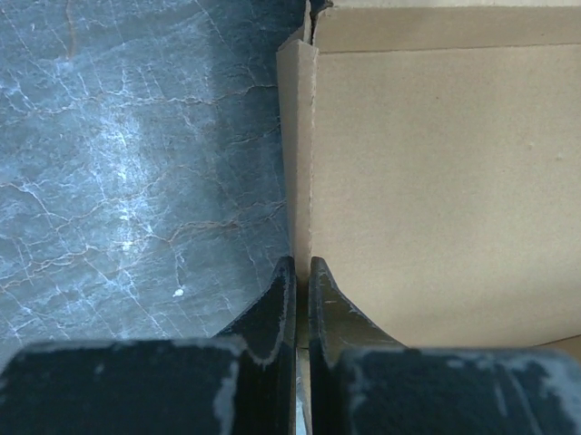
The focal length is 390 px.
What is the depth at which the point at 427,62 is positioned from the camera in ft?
0.553

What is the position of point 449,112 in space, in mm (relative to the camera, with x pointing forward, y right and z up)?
(178, 74, 49)

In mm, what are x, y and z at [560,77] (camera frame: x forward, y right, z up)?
(184, 132, 68)

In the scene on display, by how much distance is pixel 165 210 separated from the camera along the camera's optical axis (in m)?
0.173

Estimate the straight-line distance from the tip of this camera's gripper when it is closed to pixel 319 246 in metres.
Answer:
0.038

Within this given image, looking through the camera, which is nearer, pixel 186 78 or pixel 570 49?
pixel 186 78

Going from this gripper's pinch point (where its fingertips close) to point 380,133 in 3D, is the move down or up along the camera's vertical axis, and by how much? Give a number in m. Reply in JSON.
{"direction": "up", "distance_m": 0.057}

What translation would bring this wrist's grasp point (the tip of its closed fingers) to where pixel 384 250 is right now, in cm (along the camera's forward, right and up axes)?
(4.3, 4.1, 0.3)

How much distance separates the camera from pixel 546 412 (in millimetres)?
29

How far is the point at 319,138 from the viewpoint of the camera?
170 mm

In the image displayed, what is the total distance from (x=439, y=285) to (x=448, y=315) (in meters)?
0.021

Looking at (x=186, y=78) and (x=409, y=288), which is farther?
(x=409, y=288)

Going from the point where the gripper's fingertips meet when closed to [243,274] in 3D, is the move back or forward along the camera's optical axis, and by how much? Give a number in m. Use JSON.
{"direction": "forward", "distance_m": 0.039}

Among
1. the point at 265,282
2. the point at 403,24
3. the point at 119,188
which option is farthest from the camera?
the point at 265,282

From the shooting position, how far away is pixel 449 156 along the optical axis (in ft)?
0.605

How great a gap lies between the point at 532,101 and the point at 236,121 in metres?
0.142

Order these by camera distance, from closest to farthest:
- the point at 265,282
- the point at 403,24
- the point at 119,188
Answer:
the point at 403,24
the point at 119,188
the point at 265,282

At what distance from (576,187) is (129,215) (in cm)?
22.7

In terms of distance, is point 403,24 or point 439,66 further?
point 439,66

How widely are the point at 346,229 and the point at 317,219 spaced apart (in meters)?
0.015

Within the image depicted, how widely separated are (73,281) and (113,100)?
79 mm

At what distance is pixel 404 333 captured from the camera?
21.0 centimetres

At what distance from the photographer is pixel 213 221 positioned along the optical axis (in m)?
0.179

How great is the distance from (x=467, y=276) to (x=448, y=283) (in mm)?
11

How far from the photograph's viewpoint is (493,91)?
0.179 meters

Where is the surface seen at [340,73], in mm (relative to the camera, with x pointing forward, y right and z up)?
(164, 21, 60)

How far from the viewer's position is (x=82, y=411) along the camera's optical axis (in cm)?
3.1
